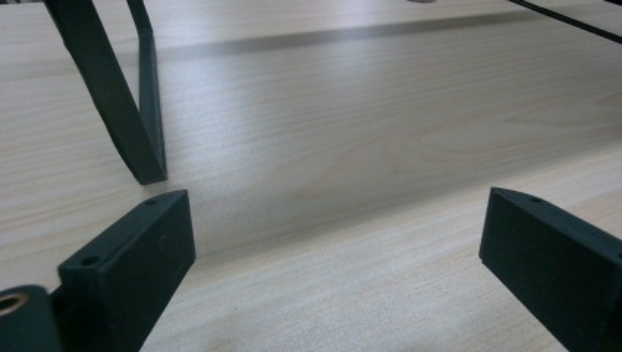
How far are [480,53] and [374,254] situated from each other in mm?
284

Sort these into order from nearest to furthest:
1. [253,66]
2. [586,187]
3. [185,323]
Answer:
[185,323] < [586,187] < [253,66]

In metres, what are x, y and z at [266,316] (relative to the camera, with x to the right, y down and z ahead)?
(-0.018, 0.057, 0.128)

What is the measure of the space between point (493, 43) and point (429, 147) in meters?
0.230

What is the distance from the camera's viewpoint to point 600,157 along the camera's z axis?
0.214 meters

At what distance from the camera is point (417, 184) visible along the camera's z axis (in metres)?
0.187

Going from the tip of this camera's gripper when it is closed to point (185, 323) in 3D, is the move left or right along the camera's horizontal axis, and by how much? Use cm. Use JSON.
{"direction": "left", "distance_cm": 5.9}

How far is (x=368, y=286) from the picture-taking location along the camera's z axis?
0.458 feet

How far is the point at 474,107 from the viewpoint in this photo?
0.251 meters

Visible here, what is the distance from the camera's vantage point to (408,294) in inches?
5.45

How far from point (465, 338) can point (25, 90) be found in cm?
32.3

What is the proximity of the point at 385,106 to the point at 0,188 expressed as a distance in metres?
0.243

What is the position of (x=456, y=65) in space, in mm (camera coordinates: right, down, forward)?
(142, -108, 308)

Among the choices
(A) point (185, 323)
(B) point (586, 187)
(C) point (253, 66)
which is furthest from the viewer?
(C) point (253, 66)

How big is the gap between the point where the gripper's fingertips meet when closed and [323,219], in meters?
0.053

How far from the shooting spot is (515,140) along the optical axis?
0.222 m

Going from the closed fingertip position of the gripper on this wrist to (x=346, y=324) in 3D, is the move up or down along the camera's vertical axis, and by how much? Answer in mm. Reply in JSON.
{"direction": "down", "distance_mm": 52}

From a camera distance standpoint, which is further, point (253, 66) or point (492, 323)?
point (253, 66)

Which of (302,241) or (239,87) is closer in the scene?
(302,241)

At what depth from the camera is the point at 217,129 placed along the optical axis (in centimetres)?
21.3

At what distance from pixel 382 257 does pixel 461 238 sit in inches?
1.74

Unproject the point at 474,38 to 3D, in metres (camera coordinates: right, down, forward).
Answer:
(0.186, -0.156, 0.360)

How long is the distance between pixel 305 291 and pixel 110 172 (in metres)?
0.132

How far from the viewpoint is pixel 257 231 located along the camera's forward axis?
0.158m

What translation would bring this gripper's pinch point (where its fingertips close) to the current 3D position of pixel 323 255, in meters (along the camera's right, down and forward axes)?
(-0.004, 0.030, 0.036)

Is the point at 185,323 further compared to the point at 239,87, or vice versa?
the point at 239,87

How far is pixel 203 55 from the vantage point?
0.291 metres
